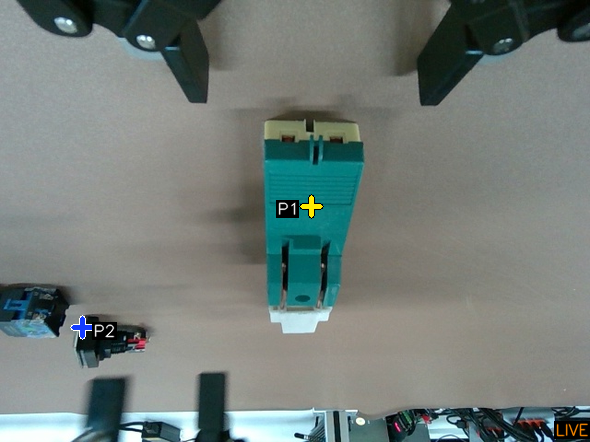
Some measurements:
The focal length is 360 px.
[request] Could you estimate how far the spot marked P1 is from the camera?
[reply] about 6.8 in
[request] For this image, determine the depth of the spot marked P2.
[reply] about 13.1 in
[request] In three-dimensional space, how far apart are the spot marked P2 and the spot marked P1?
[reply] about 11.1 in
